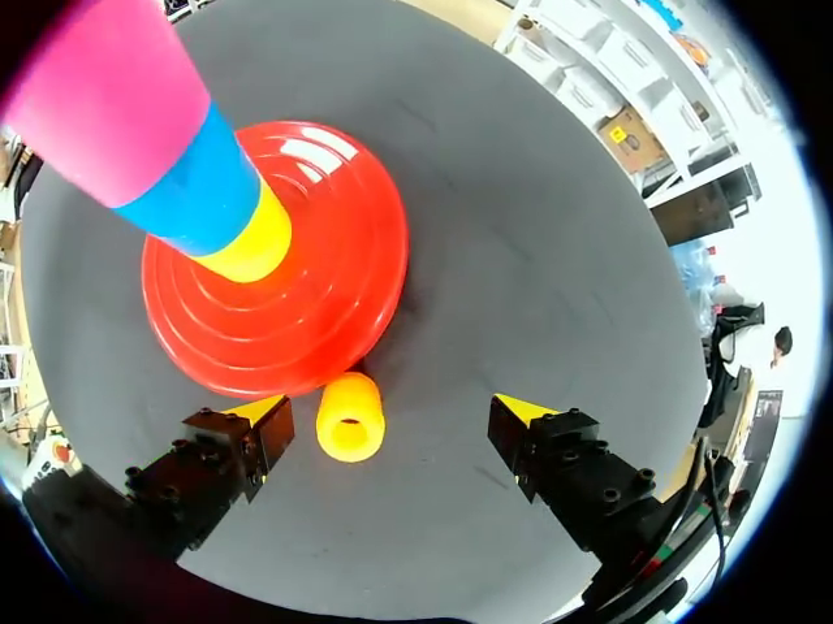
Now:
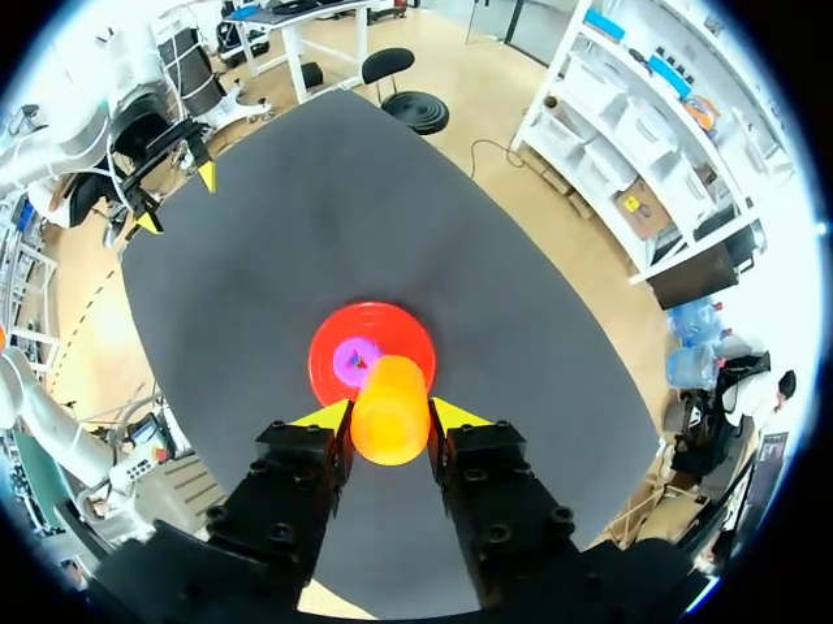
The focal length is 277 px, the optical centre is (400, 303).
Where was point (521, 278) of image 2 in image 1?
[536, 116]
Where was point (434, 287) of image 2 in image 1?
[387, 106]
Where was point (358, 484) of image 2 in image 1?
[264, 513]
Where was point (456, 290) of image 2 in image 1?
[429, 111]
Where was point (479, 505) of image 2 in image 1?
on the gripper
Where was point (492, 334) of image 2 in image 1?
[509, 184]
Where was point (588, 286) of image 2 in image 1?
hidden
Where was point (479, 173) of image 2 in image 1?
hidden
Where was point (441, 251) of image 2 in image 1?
[399, 67]
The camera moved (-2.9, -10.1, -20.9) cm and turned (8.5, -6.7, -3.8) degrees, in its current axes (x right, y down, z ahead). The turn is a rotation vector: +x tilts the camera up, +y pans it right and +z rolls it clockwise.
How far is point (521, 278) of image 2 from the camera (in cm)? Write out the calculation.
Match in image 1: (536, 116)
Lens distortion: too large to triangulate
Estimated depth ≈ 41.0 cm
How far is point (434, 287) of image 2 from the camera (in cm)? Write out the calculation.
Match in image 1: (387, 106)
Lens distortion: too large to triangulate
Estimated depth ≈ 40.1 cm
